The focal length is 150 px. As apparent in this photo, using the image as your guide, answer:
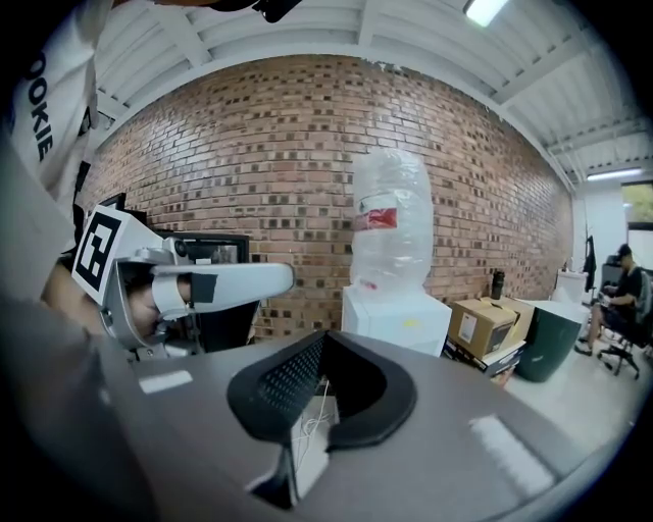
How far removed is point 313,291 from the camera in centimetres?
76.9

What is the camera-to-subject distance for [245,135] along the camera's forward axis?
0.674 m

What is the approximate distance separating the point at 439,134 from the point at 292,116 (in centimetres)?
92.2

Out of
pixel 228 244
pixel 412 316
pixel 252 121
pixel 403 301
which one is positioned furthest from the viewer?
pixel 252 121

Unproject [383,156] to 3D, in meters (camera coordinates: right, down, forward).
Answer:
(0.158, -0.285, 0.375)

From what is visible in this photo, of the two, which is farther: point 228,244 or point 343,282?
point 343,282

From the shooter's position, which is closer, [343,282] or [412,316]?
[412,316]

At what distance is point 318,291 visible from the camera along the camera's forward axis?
0.769 meters

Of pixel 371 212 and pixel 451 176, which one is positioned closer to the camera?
pixel 371 212

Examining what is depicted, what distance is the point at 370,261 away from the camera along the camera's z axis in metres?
0.420

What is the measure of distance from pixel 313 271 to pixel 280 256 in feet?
0.604

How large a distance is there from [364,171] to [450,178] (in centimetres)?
76.1

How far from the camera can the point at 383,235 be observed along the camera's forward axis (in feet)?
1.294

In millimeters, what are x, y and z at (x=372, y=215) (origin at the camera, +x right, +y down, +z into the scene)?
(127, -116, 409)

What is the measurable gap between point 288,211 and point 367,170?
44.7 centimetres

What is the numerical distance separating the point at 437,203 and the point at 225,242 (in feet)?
3.539

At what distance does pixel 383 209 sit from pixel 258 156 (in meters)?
0.720

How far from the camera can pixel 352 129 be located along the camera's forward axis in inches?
27.34

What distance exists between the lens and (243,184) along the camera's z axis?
705 mm

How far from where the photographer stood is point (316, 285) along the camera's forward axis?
766 mm

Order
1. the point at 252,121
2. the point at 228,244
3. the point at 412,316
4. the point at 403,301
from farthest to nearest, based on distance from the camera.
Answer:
the point at 252,121 > the point at 228,244 > the point at 403,301 > the point at 412,316

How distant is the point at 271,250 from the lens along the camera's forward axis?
2.438 ft

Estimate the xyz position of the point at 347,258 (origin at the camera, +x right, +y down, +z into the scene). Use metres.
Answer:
(0.102, 0.004, 0.759)
